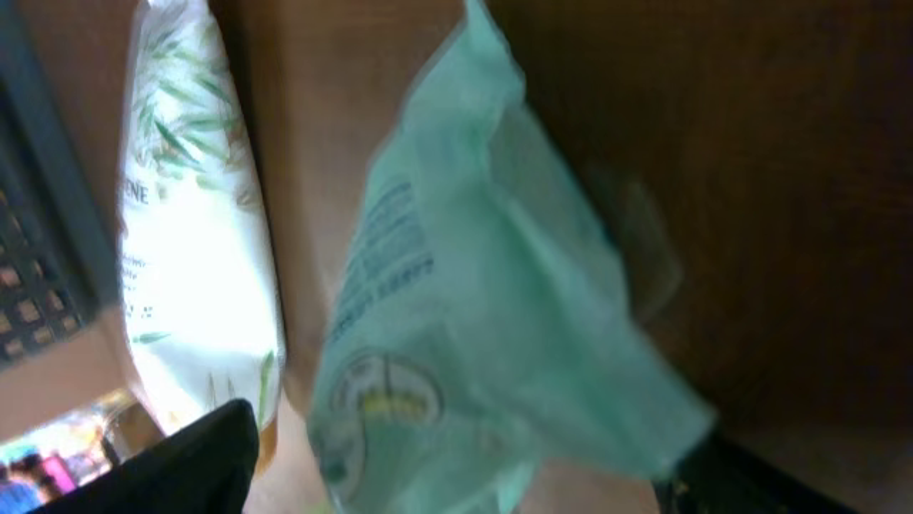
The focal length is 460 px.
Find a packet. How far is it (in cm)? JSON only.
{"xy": [197, 273], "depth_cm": 17.9}
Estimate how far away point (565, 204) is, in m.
0.087
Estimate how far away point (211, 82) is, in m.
0.143
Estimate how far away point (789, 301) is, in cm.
7.5
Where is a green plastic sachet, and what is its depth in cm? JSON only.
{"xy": [492, 373], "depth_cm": 8.0}
